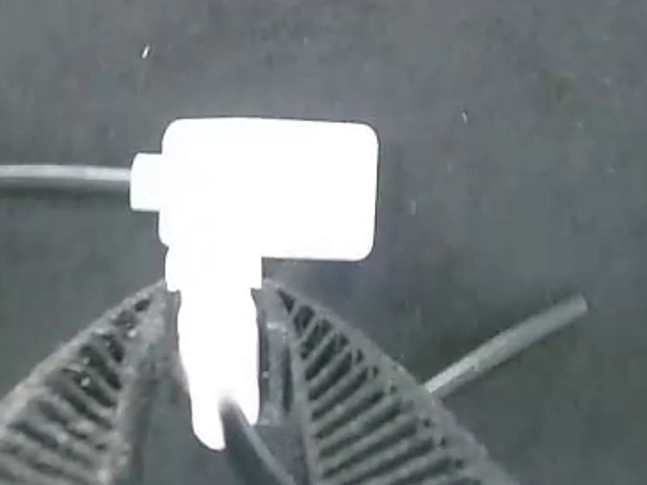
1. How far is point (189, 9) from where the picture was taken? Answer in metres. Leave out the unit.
0.195
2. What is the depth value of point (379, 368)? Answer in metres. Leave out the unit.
0.107
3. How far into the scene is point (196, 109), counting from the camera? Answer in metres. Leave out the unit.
0.197
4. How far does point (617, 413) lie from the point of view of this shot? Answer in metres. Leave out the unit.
0.223
